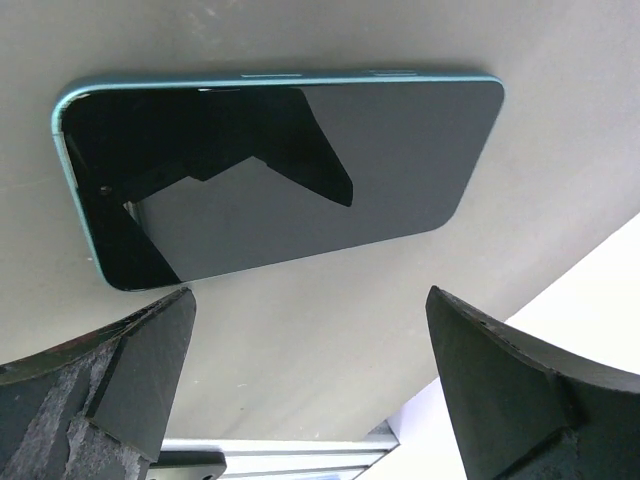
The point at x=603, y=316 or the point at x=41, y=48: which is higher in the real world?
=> the point at x=603, y=316
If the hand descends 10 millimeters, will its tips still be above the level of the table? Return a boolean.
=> true
